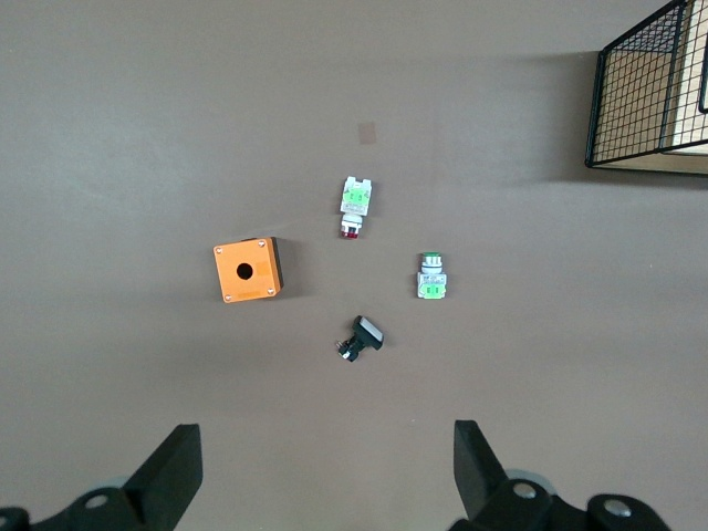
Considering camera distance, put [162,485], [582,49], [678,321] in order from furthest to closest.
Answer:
[678,321], [582,49], [162,485]

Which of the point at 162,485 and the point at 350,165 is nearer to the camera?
the point at 162,485

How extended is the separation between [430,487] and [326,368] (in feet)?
0.835

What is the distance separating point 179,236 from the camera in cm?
62.3

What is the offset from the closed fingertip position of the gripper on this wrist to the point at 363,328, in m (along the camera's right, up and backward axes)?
(0.019, -0.020, -0.446)

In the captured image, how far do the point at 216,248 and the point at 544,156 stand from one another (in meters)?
0.473

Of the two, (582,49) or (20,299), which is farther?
(20,299)

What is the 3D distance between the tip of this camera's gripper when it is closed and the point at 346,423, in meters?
0.526

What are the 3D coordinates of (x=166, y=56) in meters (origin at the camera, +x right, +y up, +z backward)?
(-0.264, 0.296, -0.589)

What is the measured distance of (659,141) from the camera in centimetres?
45.7

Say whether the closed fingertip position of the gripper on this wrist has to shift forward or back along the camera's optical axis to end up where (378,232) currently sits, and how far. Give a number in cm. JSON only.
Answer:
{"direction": "forward", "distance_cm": 45.6}

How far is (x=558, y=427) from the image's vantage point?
2.162 ft

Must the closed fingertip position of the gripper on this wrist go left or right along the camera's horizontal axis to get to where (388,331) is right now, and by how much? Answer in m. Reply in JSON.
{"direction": "right", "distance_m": 0.057}

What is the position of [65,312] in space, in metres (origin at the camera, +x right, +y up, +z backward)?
(-0.439, -0.064, -0.639)

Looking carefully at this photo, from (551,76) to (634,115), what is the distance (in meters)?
0.120

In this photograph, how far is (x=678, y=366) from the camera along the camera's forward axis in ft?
2.112

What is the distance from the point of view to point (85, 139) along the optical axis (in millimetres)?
605

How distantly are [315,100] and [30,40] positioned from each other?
15.74 inches

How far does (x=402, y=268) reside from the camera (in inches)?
24.68

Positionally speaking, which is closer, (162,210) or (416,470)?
(162,210)

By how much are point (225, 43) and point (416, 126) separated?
0.288 m

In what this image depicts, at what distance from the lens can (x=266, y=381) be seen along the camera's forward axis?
0.652 meters

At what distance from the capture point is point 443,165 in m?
0.607

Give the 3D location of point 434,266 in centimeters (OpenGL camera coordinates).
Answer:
(10.7, 0.6, -60.1)

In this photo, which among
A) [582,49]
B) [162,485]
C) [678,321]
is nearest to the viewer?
[162,485]

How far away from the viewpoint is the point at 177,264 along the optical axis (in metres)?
0.628

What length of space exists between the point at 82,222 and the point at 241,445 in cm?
41.0
